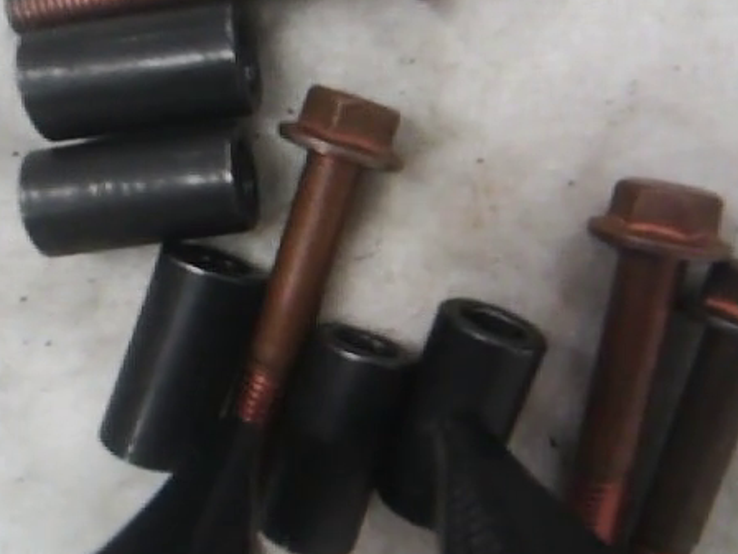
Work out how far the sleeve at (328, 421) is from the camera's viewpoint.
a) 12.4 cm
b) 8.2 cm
a) 12.4 cm
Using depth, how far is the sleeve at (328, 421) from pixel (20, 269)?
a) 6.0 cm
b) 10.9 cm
a) 6.0 cm
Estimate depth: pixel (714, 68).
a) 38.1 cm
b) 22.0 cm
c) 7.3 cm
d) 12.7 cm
d) 12.7 cm
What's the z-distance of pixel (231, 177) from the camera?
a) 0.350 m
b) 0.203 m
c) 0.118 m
c) 0.118 m
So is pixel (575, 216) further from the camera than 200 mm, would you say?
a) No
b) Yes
a) No
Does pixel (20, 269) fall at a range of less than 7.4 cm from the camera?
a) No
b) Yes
a) No
